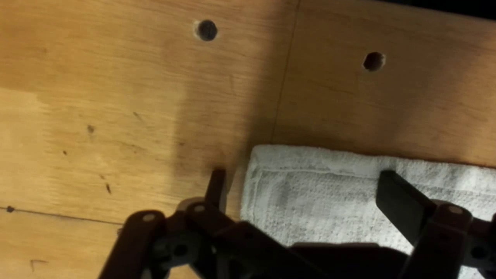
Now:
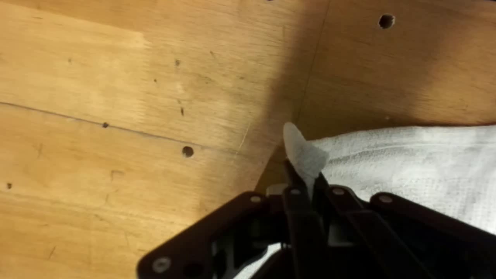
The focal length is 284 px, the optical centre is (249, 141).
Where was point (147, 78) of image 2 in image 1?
[53, 150]
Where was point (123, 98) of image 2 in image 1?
[26, 176]
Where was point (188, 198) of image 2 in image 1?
out of view
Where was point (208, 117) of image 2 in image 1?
[144, 194]
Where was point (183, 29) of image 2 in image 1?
[91, 85]
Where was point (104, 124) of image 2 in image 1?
[9, 209]
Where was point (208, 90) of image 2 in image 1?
[138, 161]
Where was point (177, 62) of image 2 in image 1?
[90, 128]
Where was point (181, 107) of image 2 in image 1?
[106, 184]
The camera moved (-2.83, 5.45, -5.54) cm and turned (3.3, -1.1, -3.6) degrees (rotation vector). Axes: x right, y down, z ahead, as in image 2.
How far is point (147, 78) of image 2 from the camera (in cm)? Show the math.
In image 1: (53, 150)
Lens distortion: small
With the camera's turn undone = (53, 150) rotated by (-3.3, 1.1, 3.6) degrees = (60, 154)
Shift in x = 60 − 147 = -87 px
Pixels from centre = 60 − 249 = -189 px
Depth = (focal length × move right − pixels from centre × move ahead) ÷ shift = (284 × (-2.83) − (-189) × (-5.54)) ÷ (-87) = (-803.72 − 1047.06) ÷ (-87) = -1850.78 ÷ (-87) = 21.3 cm
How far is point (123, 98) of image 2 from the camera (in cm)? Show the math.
In image 1: (26, 176)
Lens distortion: small
With the camera's turn undone = (26, 176) rotated by (-3.3, 1.1, 3.6) degrees = (31, 178)
Shift in x = 31 − 123 = -92 px
Pixels from centre = 31 − 249 = -218 px
Depth = (focal length × move right − pixels from centre × move ahead) ÷ shift = (284 × (-2.83) − (-218) × (-5.54)) ÷ (-92) = (-803.72 − 1207.72) ÷ (-92) = -2011.44 ÷ (-92) = 21.9 cm
